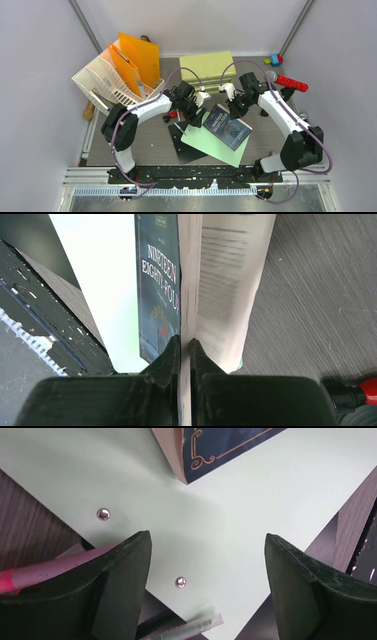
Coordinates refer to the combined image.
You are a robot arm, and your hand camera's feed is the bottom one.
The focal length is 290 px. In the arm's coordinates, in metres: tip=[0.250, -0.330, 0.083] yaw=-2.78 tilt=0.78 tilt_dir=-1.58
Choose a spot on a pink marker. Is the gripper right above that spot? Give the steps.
Pink marker: pixel (11, 579)
Going straight down, the gripper lands at: (180, 517)
Offset right in the picture ≈ -0.102 m
Offset up in the picture ≈ -0.028 m
Picture right, in the arm's axes = (cos(yaw), sin(yaw)) = (cos(-2.78), sin(-2.78)) = (-0.935, -0.354)
Picture up, in the arm's axes = (-sin(yaw), cos(yaw)) = (0.354, -0.935)
Move = offset right × picture right + offset up × picture up = -0.102 × (-0.935, -0.354) + (-0.028) × (0.354, -0.935) = (0.085, 0.062) m
Target = tip + move = (0.250, -0.330) + (0.085, 0.062) = (0.335, -0.268) m
Length of the move = √(0.085² + 0.062²) = 0.105 m
Lined up (within 0.02 m)? 0.105 ≥ 0.02, so no
